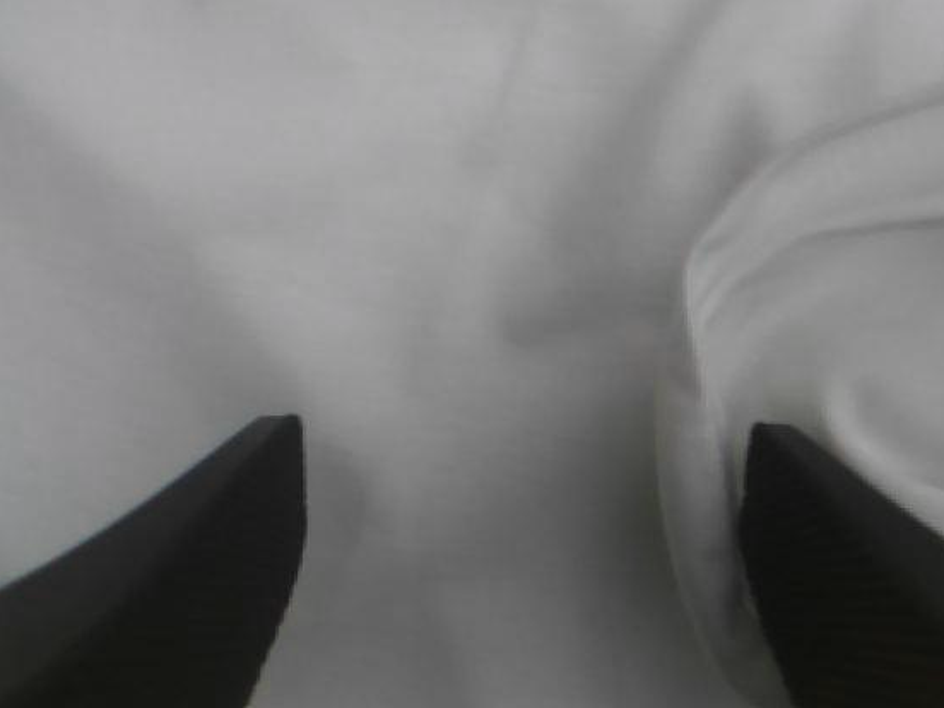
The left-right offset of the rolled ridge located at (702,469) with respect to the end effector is 0.03 metres to the right.
